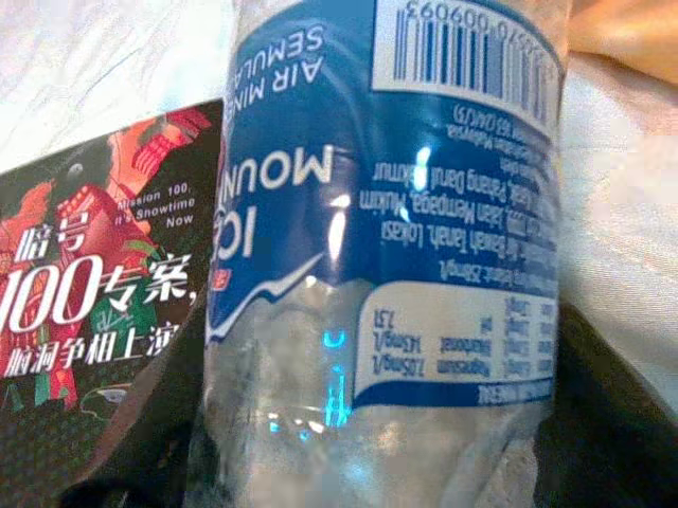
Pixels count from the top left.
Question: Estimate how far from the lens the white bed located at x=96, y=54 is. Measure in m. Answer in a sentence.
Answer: Relative to the camera, the white bed located at x=96, y=54 sits at a depth of 0.239 metres.

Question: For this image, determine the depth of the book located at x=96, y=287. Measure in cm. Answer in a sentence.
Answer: Looking through the camera, the book located at x=96, y=287 is about 13.2 centimetres away.

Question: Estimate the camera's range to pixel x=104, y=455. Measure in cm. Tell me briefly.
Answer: The distance between the lens and pixel x=104, y=455 is 5.8 centimetres.

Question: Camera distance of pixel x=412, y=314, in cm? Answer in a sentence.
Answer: The estimated depth of pixel x=412, y=314 from the camera is 5.8 centimetres.

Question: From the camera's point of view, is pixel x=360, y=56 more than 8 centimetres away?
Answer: No

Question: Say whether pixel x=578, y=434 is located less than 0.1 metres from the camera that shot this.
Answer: Yes

